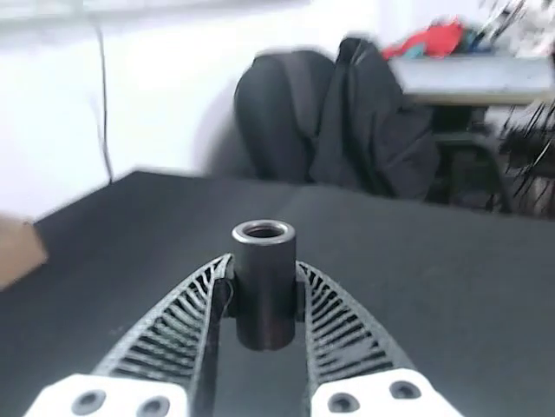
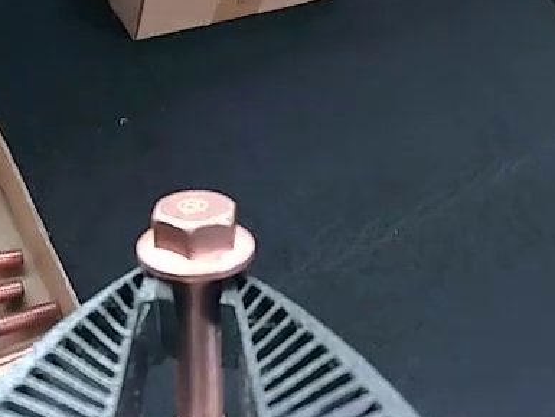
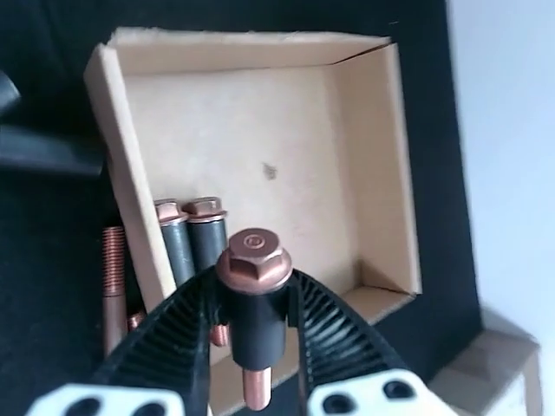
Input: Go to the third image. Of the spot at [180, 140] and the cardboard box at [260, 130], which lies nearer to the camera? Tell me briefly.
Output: the spot at [180, 140]
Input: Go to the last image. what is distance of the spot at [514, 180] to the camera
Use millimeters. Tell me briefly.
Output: It's 334 millimeters away.
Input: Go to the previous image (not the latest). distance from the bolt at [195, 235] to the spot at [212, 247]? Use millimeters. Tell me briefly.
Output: Roughly 5 millimeters.
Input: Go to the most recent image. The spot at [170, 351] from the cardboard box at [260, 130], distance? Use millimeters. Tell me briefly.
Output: Looks like 169 millimeters.
